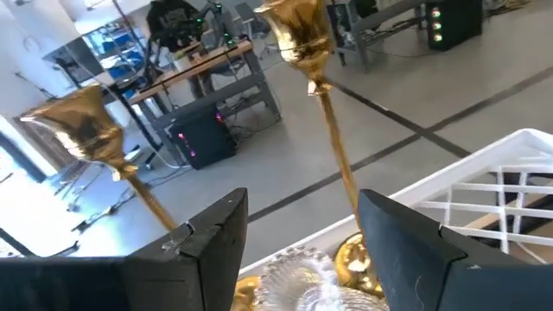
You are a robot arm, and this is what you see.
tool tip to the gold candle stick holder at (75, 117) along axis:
2.6 cm
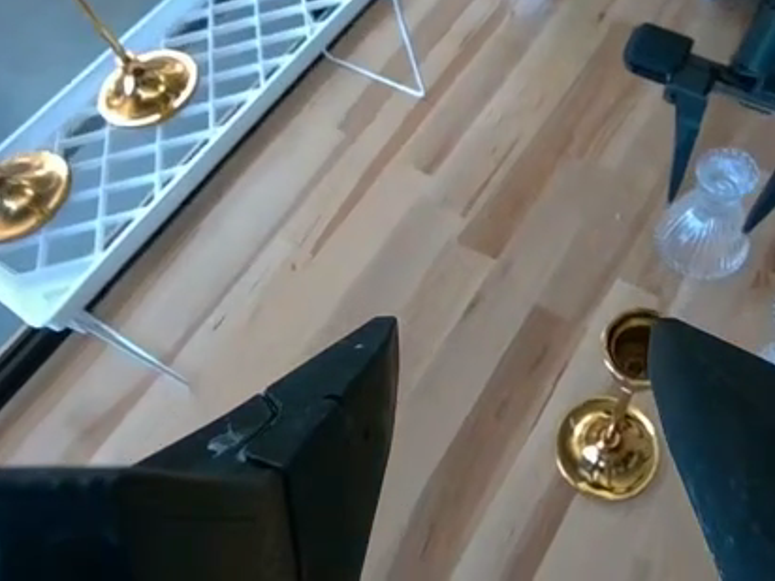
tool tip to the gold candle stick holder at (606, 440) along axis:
24.1 cm
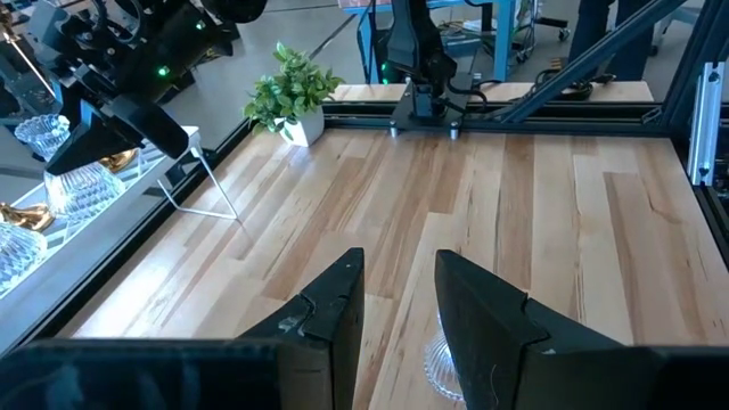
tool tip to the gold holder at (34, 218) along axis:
24.3 cm
